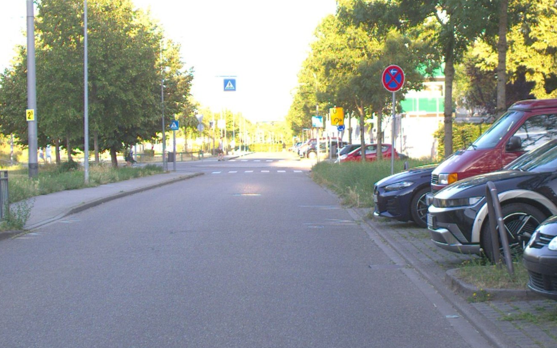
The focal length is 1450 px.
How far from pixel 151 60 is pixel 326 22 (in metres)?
13.6

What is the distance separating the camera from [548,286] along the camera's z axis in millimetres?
11760

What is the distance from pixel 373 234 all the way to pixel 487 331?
1140cm

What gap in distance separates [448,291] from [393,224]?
33.6 ft

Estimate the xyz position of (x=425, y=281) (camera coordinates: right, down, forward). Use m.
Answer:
(1.57, 1.14, 15.53)

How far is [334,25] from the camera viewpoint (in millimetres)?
60357

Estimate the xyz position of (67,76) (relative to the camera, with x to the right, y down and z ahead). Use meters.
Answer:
(-8.85, -4.05, 60.92)

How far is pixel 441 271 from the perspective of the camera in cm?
1617

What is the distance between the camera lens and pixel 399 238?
21.7 meters

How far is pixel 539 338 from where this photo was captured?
1083 centimetres

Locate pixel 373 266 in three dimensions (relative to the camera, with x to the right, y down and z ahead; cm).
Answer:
(114, 109, 1733)

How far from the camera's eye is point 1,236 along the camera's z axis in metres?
22.0

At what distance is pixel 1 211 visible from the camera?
23.6 metres

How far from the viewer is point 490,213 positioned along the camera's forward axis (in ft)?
51.1

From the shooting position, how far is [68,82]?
61.0 meters

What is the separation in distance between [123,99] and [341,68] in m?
13.6

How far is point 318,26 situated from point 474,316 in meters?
59.0
